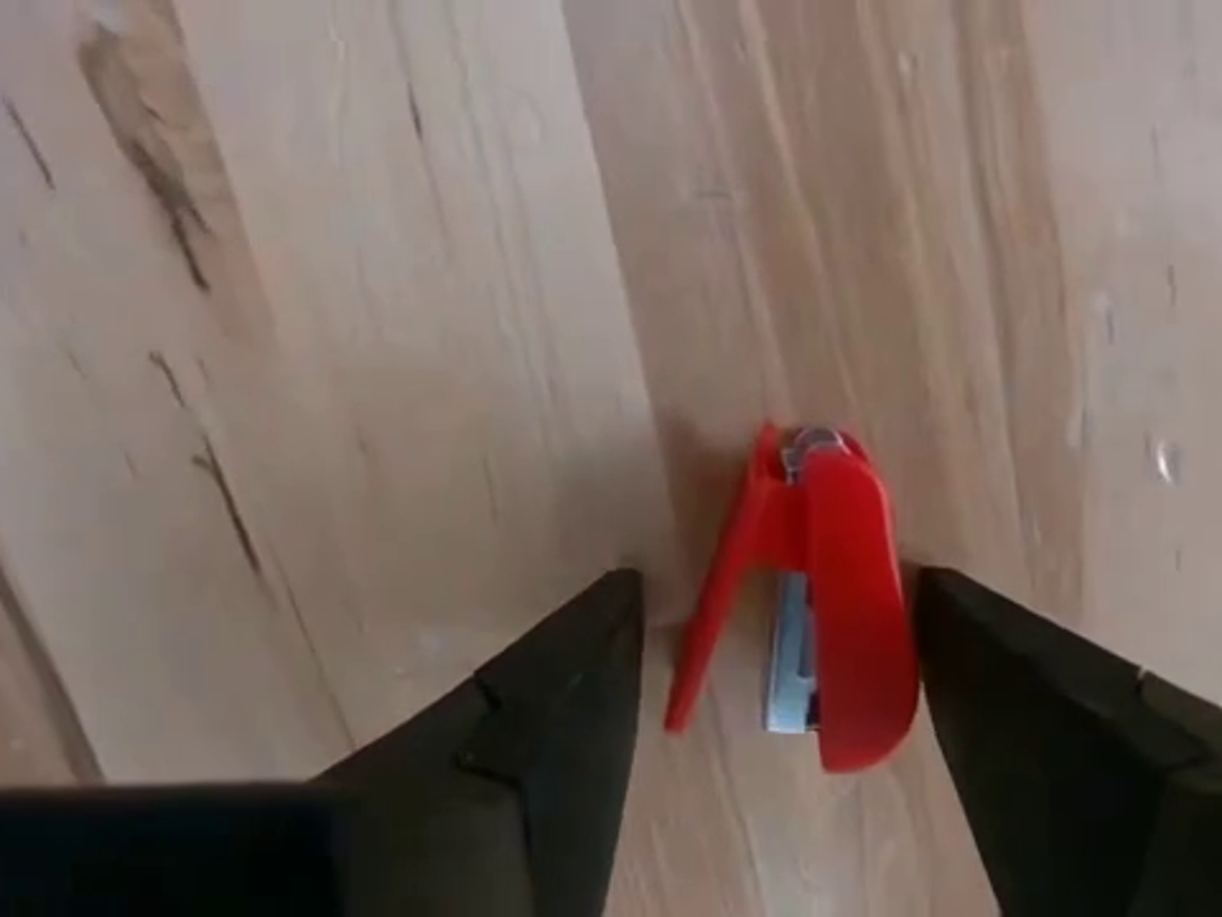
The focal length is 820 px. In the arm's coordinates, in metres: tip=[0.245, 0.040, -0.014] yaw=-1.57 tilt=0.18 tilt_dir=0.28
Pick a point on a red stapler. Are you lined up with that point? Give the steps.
Red stapler: at (813, 599)
Where the gripper would land: (791, 597)
Gap right in the picture ≈ 0.002 m
Gap up in the picture ≈ 0.003 m
Picture right, in the arm's axes = (cos(yaw), sin(yaw)) = (cos(-1.57), sin(-1.57)) = (0.001, -1.000)
Picture up, in the arm's axes = (-sin(yaw), cos(yaw)) = (1.000, 0.001)
Move = gap right × picture right + gap up × picture up = 0.002 × (0.001, -1.000) + 0.003 × (1.000, 0.001) = (0.003, -0.002) m
Target = tip + move = (0.245, 0.040) + (0.003, -0.002) = (0.248, 0.038) m
Distance to move = √(0.003² + (-0.002)²) = 0.004 m
Lined up (within 0.02 m)? 0.004 < 0.02, so yes
